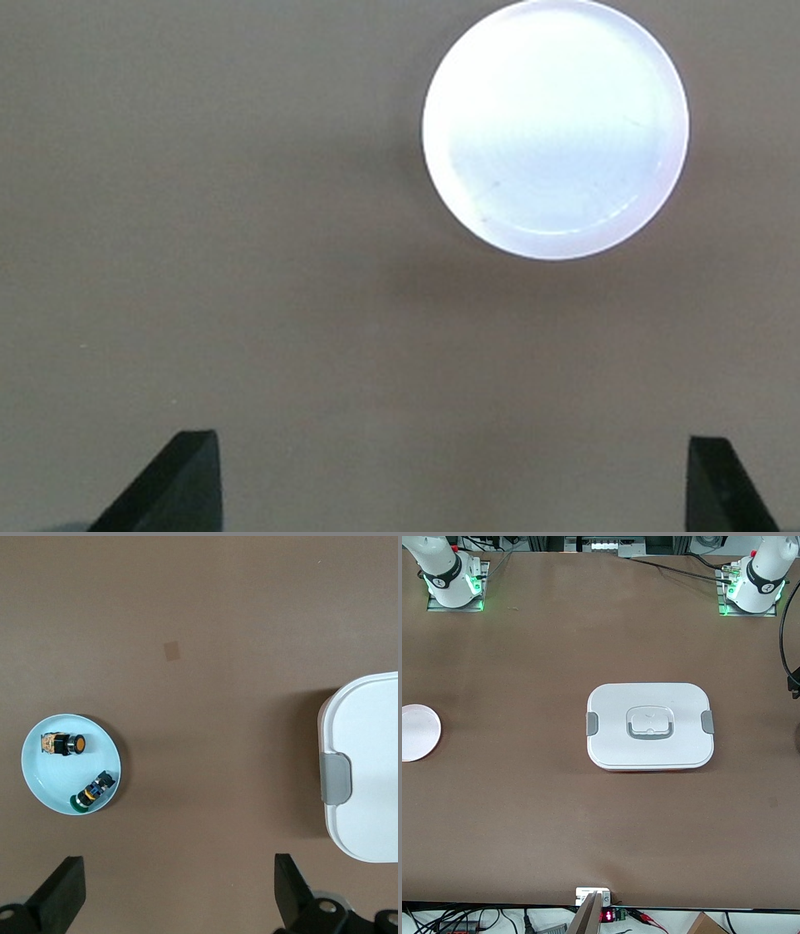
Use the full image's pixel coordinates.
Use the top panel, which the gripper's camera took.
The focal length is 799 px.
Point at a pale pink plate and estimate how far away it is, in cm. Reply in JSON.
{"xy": [556, 128], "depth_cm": 56.6}
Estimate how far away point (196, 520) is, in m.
0.14
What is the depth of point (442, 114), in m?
0.56
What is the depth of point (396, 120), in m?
0.57
